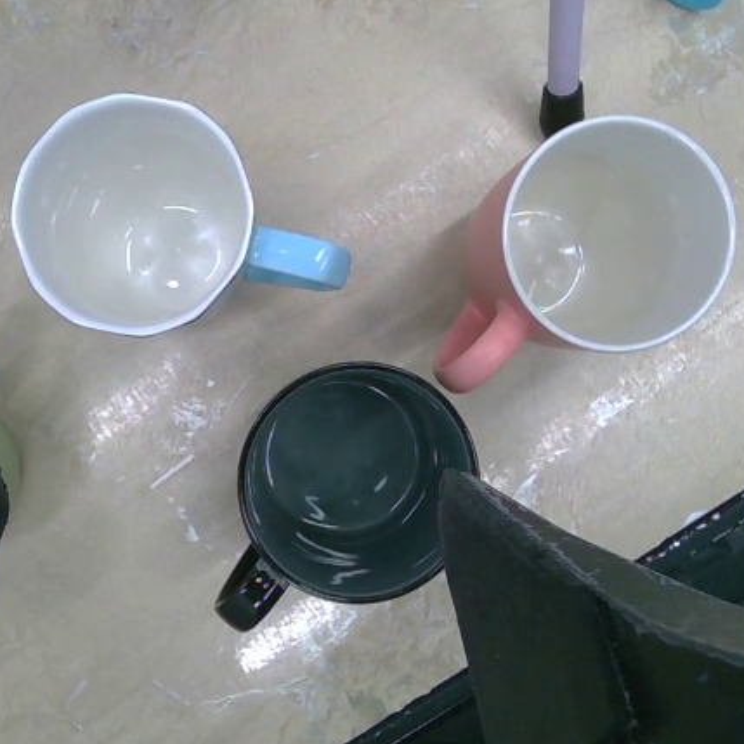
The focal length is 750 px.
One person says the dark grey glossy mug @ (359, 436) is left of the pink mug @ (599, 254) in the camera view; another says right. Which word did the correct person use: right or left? left
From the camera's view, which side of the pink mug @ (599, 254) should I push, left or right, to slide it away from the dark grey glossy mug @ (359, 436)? left
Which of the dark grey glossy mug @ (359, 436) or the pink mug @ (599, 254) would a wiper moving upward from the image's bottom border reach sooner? the dark grey glossy mug
